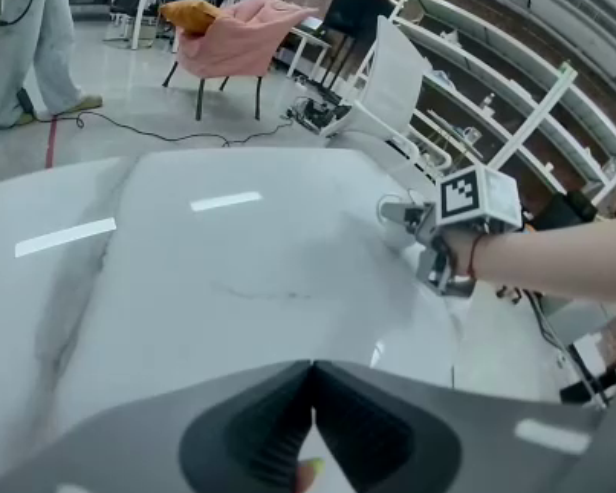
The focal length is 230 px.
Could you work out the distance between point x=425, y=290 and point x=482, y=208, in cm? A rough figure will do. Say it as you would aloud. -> Twenty-one centimetres.
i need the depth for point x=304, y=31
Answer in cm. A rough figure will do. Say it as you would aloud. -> Two hundred ninety centimetres.
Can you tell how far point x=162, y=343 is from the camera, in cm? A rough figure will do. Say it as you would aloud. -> Sixteen centimetres.
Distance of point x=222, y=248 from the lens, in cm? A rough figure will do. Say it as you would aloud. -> Twenty-five centimetres.
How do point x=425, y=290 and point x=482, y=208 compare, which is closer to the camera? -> Point x=482, y=208.
